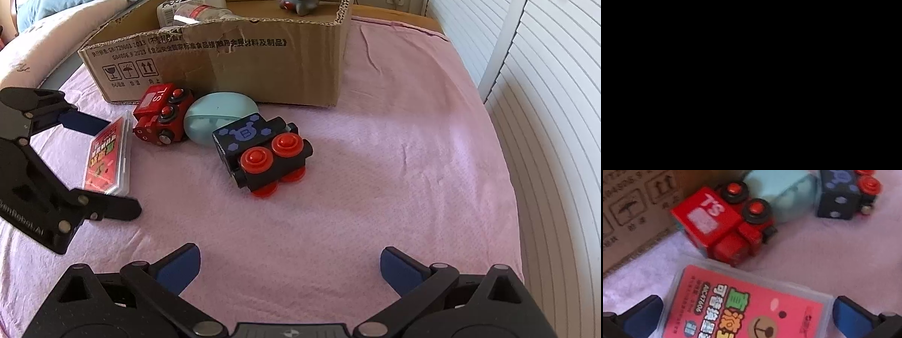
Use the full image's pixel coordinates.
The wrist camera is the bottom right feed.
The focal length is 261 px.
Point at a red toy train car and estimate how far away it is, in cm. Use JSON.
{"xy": [724, 226], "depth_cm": 15.2}
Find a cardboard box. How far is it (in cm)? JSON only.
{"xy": [668, 170], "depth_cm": 14.0}
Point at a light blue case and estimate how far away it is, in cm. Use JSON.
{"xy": [783, 194], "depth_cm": 17.6}
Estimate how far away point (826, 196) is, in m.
0.175
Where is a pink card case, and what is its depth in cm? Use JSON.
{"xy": [748, 325], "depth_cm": 13.1}
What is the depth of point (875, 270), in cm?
16.7
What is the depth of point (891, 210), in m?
0.199
